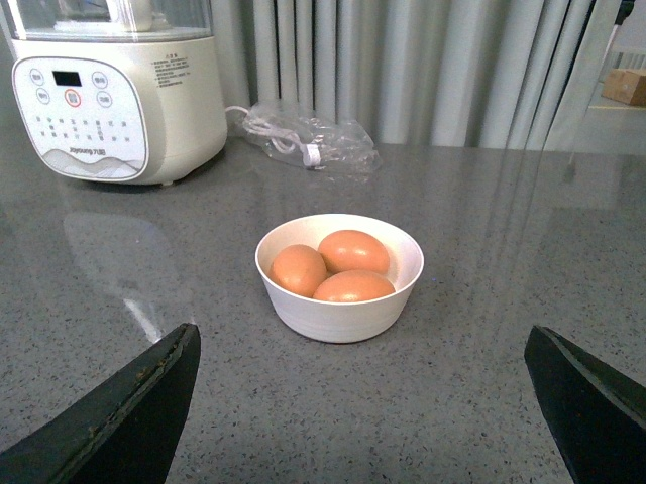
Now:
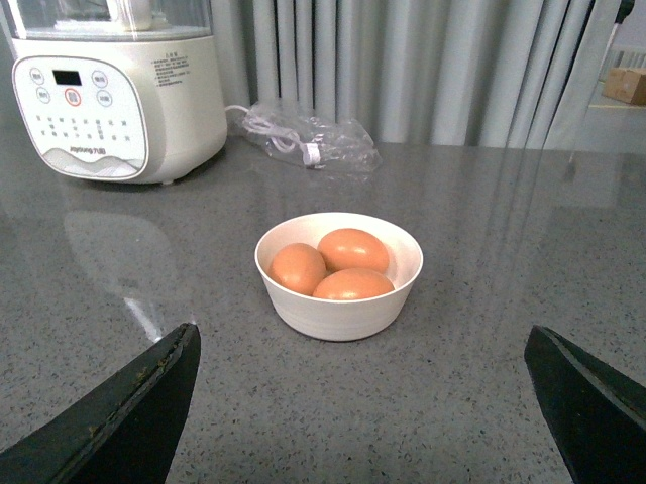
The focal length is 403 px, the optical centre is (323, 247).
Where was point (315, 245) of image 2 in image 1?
[315, 247]
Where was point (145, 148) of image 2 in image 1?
[145, 149]
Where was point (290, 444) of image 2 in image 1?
[290, 446]
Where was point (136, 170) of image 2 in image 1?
[136, 171]
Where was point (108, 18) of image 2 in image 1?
[108, 19]
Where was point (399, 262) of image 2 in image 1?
[399, 264]
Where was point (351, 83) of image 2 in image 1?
[351, 84]
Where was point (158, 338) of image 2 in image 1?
[158, 339]
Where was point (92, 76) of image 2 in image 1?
[92, 77]
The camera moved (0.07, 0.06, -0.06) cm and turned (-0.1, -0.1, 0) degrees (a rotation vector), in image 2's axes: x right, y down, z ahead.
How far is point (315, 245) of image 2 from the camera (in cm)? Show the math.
In image 1: (315, 247)
Lens distortion: small
Without the rotation = (315, 247) rotated by (0.1, 0.1, 0) degrees = (316, 246)
Parallax in x = 316 − 315 = 1 px, too small to triangulate
Estimated depth ≈ 33.1 cm
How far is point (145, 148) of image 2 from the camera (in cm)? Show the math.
In image 1: (145, 149)
Lens distortion: small
Without the rotation = (145, 149) rotated by (0.1, 0.1, 0) degrees = (146, 148)
Parallax in x = 146 − 145 = 1 px, too small to triangulate
Estimated depth ≈ 44.2 cm
